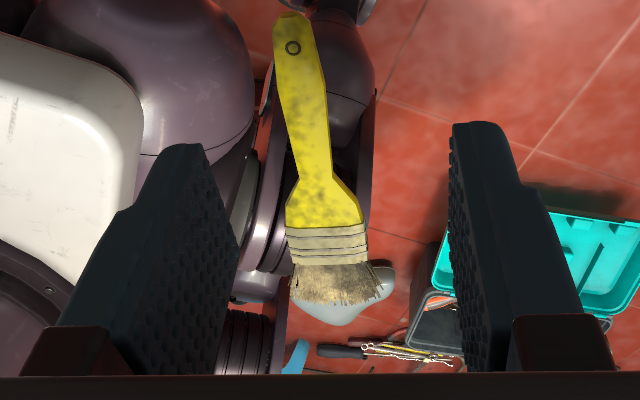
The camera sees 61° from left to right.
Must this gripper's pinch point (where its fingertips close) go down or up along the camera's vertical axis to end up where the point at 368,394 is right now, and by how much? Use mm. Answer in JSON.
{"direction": "down", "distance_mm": 24}

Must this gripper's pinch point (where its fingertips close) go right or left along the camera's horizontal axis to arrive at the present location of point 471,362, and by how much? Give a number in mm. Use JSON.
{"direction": "right", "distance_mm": 25}

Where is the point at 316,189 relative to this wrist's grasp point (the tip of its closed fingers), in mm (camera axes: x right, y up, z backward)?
(-5, 4, -123)

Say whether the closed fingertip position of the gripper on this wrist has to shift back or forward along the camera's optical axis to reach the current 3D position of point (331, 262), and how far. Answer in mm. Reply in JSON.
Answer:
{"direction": "forward", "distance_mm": 154}

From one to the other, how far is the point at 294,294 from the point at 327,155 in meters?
0.10

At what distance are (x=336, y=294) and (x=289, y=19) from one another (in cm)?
16.0

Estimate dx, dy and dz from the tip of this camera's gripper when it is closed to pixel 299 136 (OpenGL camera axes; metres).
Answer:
(-0.012, 0.027, -0.104)

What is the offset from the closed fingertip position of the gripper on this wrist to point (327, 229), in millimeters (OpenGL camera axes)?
(0, -16, -138)

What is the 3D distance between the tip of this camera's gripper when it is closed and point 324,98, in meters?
0.10

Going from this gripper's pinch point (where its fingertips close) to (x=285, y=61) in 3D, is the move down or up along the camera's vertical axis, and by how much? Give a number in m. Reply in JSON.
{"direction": "up", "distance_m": 0.054}

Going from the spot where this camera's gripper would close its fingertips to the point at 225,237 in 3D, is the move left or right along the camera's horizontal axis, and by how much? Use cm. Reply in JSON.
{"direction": "left", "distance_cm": 2.7}

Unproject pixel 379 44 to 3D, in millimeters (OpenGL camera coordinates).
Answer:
(94, 246, -855)

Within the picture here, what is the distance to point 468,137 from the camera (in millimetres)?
110

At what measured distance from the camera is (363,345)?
139.8cm

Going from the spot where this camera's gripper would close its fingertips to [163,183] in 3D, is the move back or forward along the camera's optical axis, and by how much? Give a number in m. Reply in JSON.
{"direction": "back", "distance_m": 0.019}

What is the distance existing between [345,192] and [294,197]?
0.081 feet

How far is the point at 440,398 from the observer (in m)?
0.06

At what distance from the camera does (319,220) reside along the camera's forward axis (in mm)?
267

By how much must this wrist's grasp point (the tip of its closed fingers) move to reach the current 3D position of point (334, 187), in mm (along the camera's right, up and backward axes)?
(4, 5, -123)

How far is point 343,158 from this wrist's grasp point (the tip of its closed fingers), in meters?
0.31
